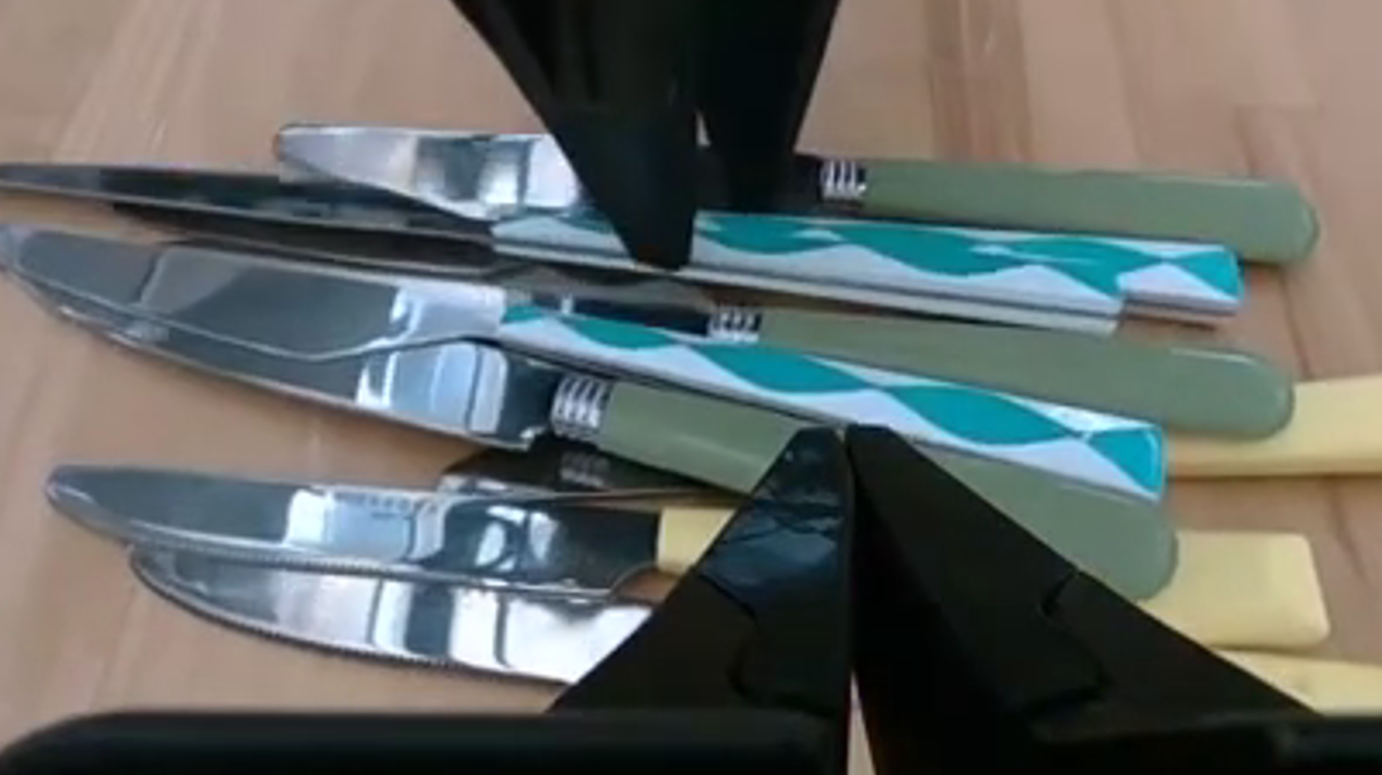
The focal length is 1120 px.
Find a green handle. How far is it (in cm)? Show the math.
Location: (1245, 215)
Endpoints: (865, 173), (1317, 227)
Size in the image = √((1317 - 865)² + (227 - 173)²) = 455 px
True size ≈ 9.9 cm
Distance from the camera = focal length × true size / size in the image = 1120 × 9.9 / 455 = 24.4 cm
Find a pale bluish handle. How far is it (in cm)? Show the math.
Location: (1083, 446)
Endpoints: (509, 312), (1164, 464)
Size in the image = √((1164 - 509)² + (464 - 312)²) = 672 px
True size ≈ 12.2 cm
Distance from the camera = focal length × true size / size in the image = 1120 × 12.2 / 672 = 20.3 cm
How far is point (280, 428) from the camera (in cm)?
20.2
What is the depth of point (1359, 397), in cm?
21.2
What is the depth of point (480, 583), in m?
0.19
